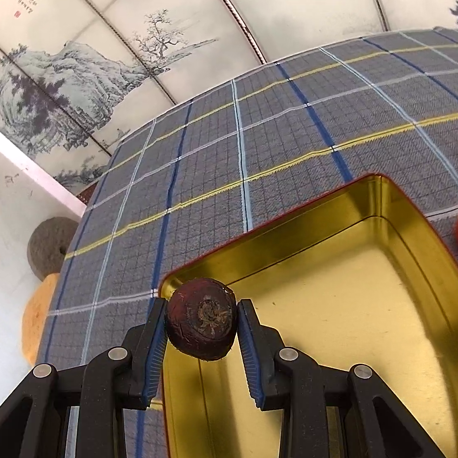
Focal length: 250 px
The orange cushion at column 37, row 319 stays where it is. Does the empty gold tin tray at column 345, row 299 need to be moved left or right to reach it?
left

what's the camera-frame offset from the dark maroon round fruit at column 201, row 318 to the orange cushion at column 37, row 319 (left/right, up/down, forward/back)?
left 56.5 cm, down 24.6 cm and forward 61.6 cm

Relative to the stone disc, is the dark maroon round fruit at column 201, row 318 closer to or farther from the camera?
closer

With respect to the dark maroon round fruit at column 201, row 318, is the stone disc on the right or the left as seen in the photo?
left

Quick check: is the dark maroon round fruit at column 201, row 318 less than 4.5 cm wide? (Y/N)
Y

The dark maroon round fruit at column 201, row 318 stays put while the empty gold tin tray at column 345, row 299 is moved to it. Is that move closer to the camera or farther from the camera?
closer

